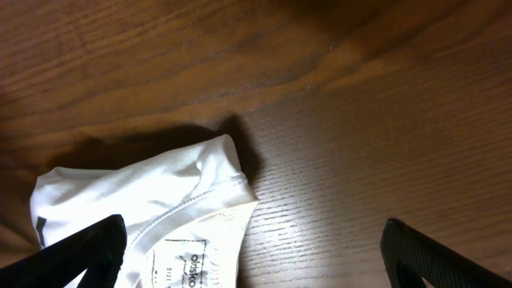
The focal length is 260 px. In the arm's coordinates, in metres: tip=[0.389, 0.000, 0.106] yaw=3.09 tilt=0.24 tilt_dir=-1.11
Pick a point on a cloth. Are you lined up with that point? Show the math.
Cloth: at (184, 200)
Where the gripper would land: (271, 154)
Gap right in the picture ≈ -0.059 m
Gap up in the picture ≈ -0.025 m
Picture right, in the arm's axes = (cos(yaw), sin(yaw)) = (cos(3.09), sin(3.09)) = (-0.999, 0.052)
Picture up, in the arm's axes = (-sin(yaw), cos(yaw)) = (-0.052, -0.999)
Move = gap right · picture right + gap up · picture up = -0.059 · (-0.999, 0.052) + (-0.025) · (-0.052, -0.999) = (0.060, 0.022) m
Target = tip + move = (0.389, 0.000) + (0.060, 0.022) = (0.449, 0.022) m
Length of the move = √(0.060² + 0.022²) = 0.064 m
Lined up (within 0.02 m)? 0.064 ≥ 0.02, so no
